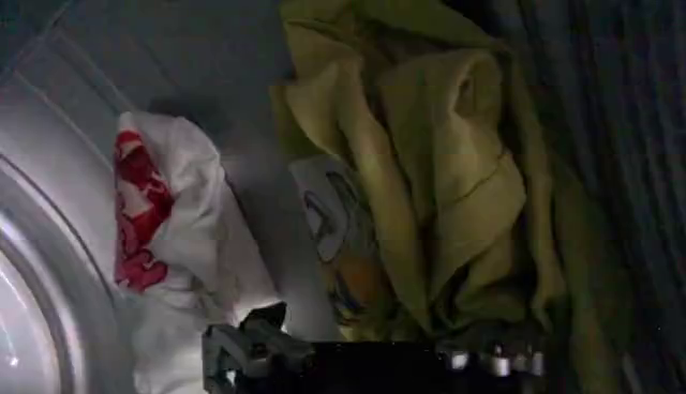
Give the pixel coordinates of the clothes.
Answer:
[418,205]

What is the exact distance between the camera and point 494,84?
116mm

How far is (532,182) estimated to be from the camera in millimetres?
120

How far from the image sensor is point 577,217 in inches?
4.91

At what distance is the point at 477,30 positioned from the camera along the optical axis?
0.387 ft

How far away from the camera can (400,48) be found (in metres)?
0.134

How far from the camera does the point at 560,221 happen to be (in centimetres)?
12.4

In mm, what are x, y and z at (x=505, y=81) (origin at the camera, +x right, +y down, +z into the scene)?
(55, -41, 119)

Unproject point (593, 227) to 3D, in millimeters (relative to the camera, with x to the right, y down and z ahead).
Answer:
(89, 9, 126)

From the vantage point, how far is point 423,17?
12.3cm

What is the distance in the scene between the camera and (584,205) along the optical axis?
125 millimetres
